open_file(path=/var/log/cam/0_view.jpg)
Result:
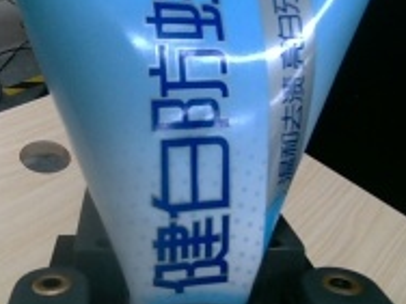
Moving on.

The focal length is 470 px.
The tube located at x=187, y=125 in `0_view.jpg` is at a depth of 61 millimetres.
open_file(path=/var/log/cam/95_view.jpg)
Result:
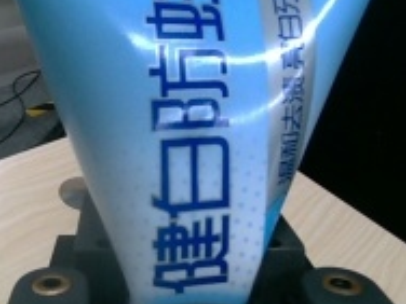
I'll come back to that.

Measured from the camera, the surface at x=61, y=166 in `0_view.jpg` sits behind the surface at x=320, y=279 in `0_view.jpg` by 363 millimetres.
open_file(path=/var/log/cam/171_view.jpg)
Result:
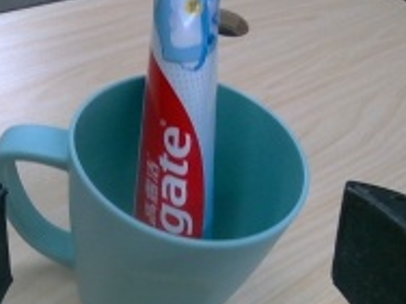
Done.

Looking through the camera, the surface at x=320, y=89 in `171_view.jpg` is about 414 millimetres away.
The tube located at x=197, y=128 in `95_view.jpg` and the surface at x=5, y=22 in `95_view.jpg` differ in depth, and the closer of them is the tube located at x=197, y=128 in `95_view.jpg`.
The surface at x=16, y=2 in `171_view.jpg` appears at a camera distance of 1585 millimetres.
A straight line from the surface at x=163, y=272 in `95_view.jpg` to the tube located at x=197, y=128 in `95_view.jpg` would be 23 millimetres long.
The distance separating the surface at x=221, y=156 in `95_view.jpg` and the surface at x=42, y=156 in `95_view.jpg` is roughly 454 millimetres.
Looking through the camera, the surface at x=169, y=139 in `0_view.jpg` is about 61 millimetres away.
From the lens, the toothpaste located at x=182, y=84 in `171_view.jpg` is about 156 millimetres away.
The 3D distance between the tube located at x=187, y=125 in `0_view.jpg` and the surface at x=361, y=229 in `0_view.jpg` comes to 464 millimetres.
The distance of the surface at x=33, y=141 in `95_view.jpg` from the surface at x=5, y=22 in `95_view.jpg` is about 446 millimetres.
